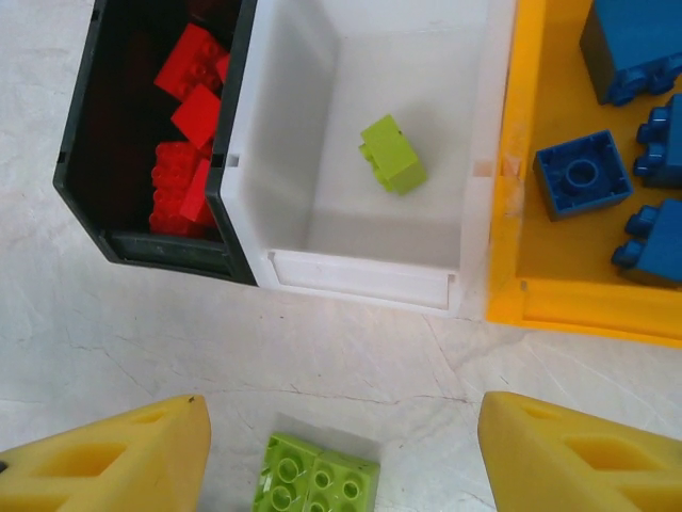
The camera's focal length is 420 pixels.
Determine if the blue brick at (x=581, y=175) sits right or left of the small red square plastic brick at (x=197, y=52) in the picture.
right
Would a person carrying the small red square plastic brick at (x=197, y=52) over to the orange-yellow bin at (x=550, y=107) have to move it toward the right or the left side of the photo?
right
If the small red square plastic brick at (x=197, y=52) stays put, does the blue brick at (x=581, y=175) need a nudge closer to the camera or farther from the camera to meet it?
farther
